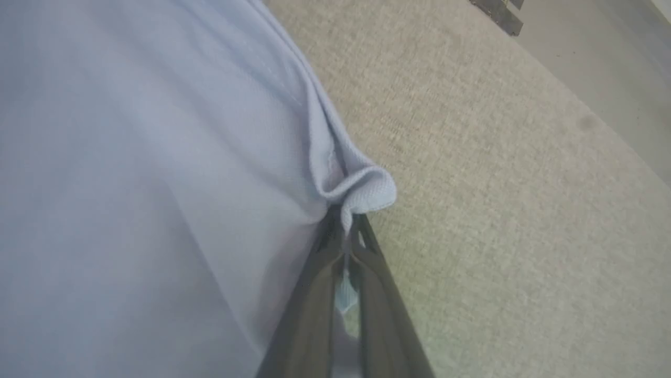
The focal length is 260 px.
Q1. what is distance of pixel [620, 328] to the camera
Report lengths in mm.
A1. Approx. 136 millimetres.

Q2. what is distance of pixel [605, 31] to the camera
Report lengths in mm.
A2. Approx. 567 millimetres.

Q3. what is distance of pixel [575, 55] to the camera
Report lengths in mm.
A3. Approx. 551 millimetres.

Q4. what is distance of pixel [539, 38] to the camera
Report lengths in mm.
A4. Approx. 525 millimetres.

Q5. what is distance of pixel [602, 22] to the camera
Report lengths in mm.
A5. Approx. 563 millimetres.

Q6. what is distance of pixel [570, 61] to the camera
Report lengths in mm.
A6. Approx. 548 millimetres.

